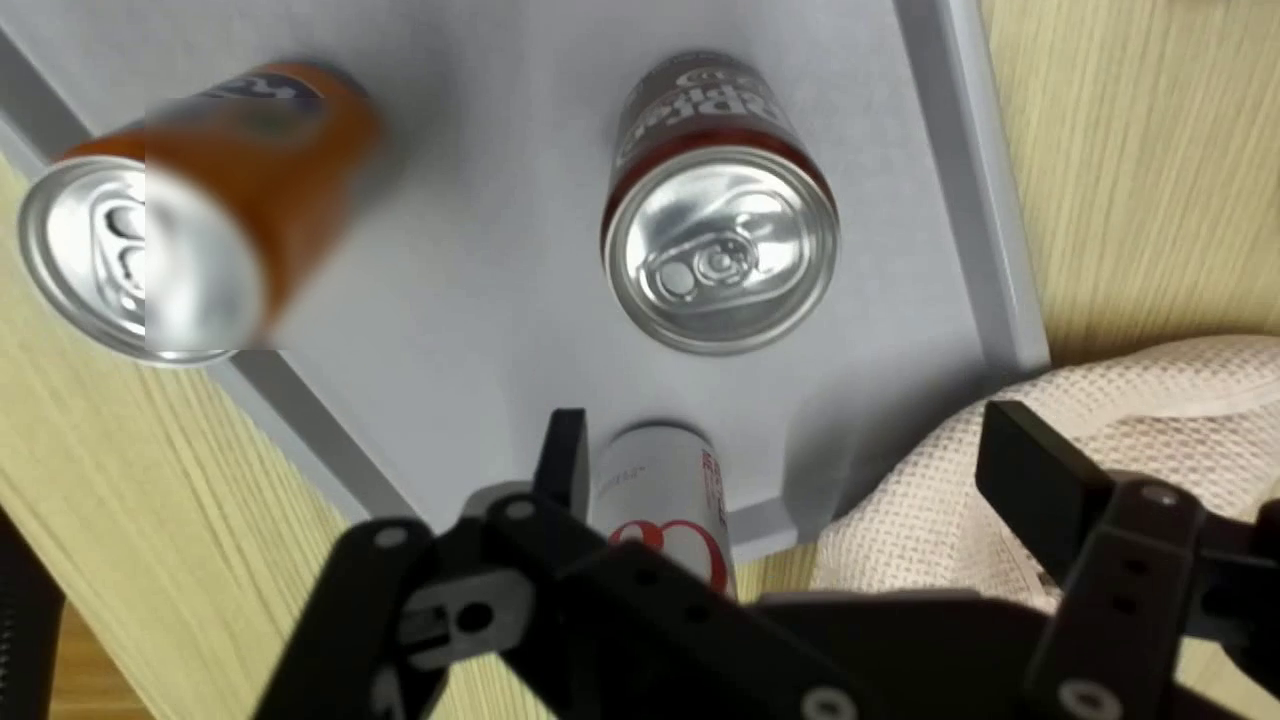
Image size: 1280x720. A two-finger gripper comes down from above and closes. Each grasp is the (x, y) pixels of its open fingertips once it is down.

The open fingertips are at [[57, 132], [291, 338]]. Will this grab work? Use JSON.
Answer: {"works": true}

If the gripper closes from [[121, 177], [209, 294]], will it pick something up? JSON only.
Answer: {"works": false, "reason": "too_narrow"}

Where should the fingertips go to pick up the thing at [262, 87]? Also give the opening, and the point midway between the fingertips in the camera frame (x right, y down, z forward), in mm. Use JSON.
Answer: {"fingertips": [[78, 94], [319, 329]], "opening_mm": 78, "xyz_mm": [-115, -34, 193]}

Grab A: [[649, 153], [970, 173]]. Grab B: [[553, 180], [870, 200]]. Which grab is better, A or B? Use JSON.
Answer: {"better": "B", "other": "finger_hits_object"}

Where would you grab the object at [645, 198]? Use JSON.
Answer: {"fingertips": [[570, 236], [860, 174]]}

